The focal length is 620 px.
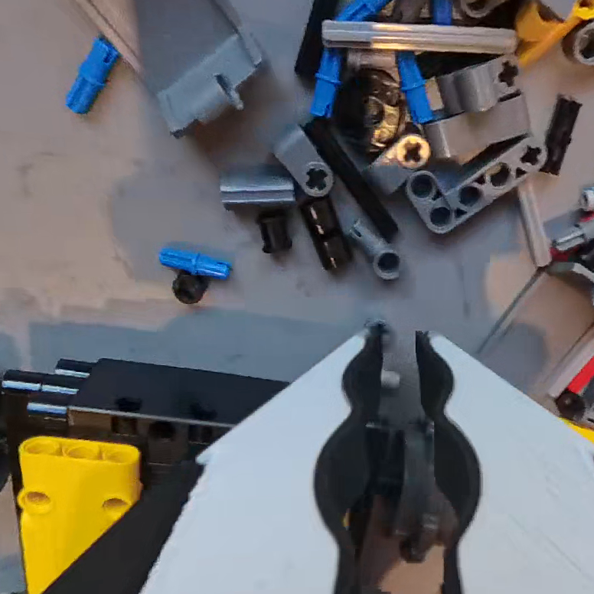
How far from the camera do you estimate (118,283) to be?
164 millimetres

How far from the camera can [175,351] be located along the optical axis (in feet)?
0.557

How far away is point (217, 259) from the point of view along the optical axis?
0.527ft

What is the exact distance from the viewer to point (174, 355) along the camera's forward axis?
17.0cm
